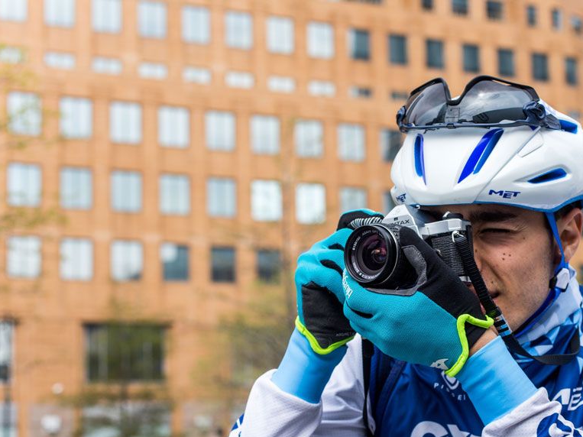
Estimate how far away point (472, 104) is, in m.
2.123
